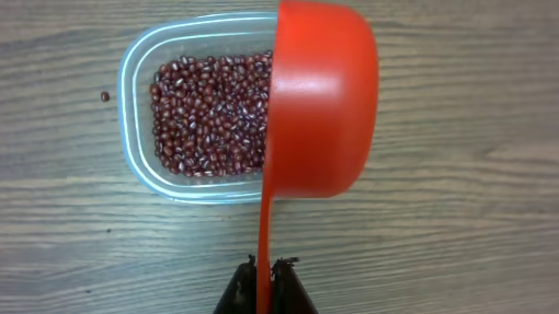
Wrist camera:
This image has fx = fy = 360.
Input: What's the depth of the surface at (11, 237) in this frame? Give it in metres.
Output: 0.277 m
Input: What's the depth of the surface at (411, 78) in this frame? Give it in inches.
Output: 12.6 in
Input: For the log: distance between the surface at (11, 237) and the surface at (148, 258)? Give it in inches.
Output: 4.2 in
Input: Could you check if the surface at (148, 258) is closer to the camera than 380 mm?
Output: Yes
